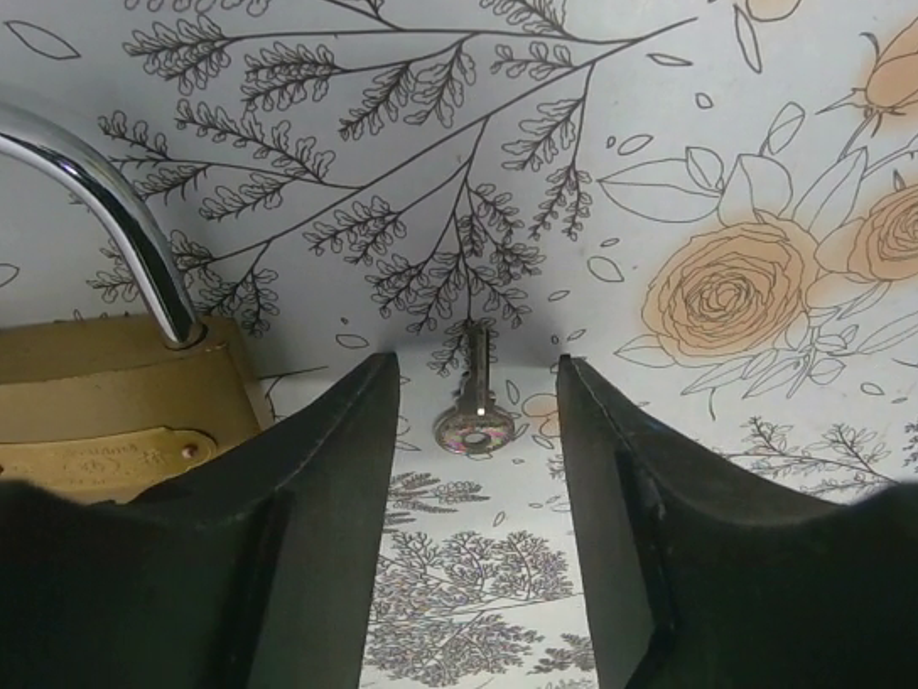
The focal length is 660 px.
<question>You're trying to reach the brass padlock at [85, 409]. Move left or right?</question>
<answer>Left</answer>
